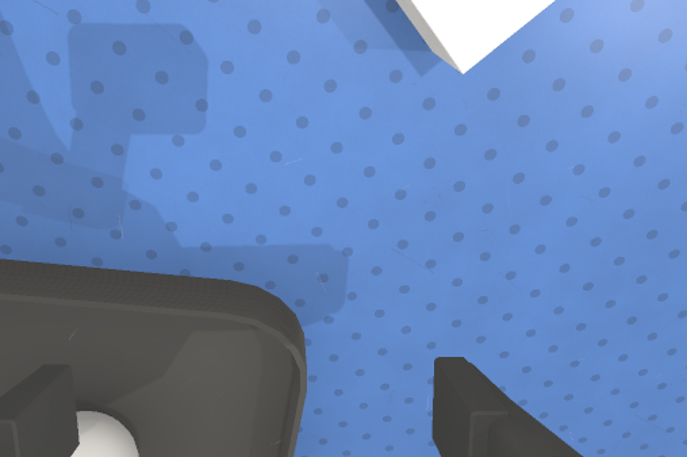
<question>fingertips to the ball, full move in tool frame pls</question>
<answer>left: 8.0 centimeters, down: 8.2 centimeters, forward: 10.8 centimeters</answer>
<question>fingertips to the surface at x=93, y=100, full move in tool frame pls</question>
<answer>left: 6.7 centimeters, up: 7.5 centimeters, forward: 9.4 centimeters</answer>
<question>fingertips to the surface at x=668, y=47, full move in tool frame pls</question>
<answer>right: 14.9 centimeters, up: 9.4 centimeters, forward: 9.4 centimeters</answer>
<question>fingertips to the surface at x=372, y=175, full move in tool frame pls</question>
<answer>right: 4.2 centimeters, up: 4.6 centimeters, forward: 10.8 centimeters</answer>
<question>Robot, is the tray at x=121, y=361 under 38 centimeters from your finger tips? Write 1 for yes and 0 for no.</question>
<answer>1</answer>
